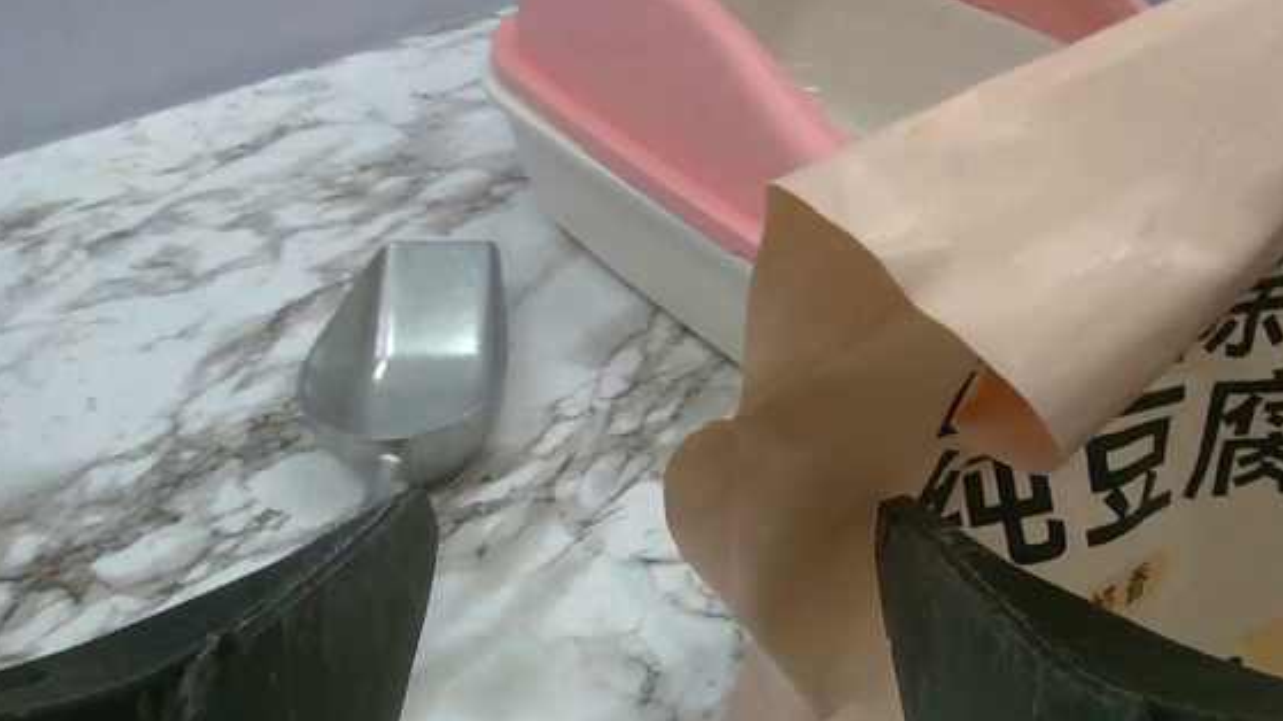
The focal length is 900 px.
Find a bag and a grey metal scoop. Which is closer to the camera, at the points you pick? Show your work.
Bag: pixel (1093, 306), depth ≈ 10.7 cm
Grey metal scoop: pixel (400, 386), depth ≈ 39.5 cm
Comparison: 10.7 < 39.5
Closer: bag
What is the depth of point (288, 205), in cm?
49.9
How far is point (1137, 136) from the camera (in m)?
0.112
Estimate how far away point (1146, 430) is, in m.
0.153
